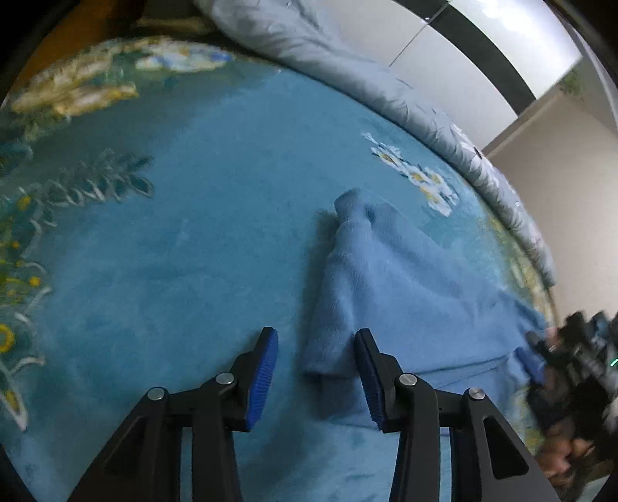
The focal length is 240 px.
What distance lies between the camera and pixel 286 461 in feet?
0.297

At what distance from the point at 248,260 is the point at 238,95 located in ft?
0.763

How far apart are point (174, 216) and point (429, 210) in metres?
0.305

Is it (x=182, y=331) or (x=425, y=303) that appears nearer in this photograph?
(x=182, y=331)

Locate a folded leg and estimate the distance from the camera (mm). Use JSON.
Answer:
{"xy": [386, 286], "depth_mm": 150}

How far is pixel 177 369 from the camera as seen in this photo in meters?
0.090

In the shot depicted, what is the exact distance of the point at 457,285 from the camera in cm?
19.7

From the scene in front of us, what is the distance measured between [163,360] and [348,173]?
0.762 feet

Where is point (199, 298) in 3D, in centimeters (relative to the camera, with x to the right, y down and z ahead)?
(-5.8, 1.4, 11.2)

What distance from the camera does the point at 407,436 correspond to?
0.166ft

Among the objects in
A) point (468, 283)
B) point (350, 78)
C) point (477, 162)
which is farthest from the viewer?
point (477, 162)

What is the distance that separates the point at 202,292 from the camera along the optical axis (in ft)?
0.372

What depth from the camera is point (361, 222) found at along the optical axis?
0.515 feet

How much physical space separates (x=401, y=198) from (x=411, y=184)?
0.066m

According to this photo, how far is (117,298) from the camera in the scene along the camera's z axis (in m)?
0.089

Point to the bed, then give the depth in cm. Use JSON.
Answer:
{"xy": [174, 240], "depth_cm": 11.7}

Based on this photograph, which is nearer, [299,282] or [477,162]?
[299,282]

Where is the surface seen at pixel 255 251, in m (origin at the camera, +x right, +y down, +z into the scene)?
(-0.034, -0.012, 0.140)

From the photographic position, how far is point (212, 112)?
185 millimetres
